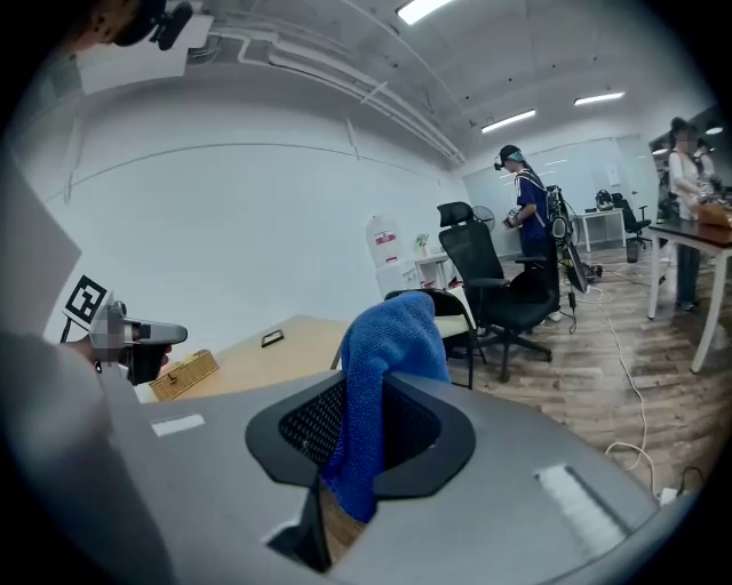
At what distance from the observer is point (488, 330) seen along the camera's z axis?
4.222ft

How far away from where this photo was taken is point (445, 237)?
117.1 centimetres

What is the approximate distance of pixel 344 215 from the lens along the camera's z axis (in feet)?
5.129

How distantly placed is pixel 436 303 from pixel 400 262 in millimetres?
898

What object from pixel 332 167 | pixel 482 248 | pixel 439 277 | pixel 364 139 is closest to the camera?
pixel 482 248

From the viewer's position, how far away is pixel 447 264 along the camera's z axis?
119.70 inches

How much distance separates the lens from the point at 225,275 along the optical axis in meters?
0.884

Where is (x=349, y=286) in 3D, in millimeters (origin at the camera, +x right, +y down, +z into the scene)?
(-148, -11, 1526)

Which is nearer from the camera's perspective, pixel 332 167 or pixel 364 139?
pixel 332 167

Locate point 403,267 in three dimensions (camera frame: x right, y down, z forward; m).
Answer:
(0.349, -0.184, 1.593)

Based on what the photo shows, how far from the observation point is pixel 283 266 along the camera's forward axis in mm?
1144

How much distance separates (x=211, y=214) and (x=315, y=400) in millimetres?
1320

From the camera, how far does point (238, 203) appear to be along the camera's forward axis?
944 millimetres

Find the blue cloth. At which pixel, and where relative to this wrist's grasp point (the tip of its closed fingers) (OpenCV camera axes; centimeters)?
(395,343), offset (2.5, -1.8, -0.3)

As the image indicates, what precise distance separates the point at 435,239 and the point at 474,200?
2.758 m

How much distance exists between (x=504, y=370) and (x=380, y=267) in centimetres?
136.1

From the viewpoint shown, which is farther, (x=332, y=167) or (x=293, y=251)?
(x=332, y=167)

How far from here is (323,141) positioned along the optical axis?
1.447m
